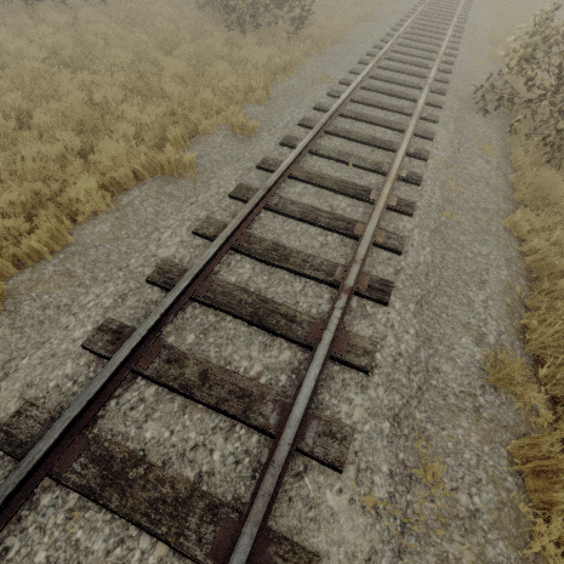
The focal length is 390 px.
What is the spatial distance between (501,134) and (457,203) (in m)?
4.16

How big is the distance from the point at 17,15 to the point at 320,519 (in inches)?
626

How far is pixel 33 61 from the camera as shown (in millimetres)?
8485

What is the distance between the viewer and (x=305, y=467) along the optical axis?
303 cm

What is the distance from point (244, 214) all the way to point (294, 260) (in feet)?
2.92

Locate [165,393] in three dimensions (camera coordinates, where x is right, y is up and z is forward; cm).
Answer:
(-102, -97, 327)

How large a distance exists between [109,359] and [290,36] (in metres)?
13.6

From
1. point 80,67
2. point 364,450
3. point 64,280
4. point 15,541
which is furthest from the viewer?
point 80,67

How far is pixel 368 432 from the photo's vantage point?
332 cm

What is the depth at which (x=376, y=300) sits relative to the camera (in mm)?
4427

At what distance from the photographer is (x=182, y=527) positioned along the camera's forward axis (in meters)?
2.54

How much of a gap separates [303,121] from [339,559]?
7096mm

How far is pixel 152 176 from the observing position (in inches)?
239

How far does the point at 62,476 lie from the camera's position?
262 cm

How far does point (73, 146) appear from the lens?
649 cm

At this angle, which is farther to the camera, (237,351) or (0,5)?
(0,5)

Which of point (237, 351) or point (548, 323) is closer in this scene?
point (237, 351)

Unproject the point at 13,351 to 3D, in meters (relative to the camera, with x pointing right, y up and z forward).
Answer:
(-2.54, -0.66, 3.46)

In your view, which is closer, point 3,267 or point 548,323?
point 3,267

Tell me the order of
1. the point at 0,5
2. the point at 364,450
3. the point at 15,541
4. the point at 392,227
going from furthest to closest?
the point at 0,5 > the point at 392,227 > the point at 364,450 > the point at 15,541

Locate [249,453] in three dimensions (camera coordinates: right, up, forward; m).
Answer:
(-0.27, -1.35, 3.03)

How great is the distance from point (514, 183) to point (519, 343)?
4466 mm

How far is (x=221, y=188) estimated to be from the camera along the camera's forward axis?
570 centimetres
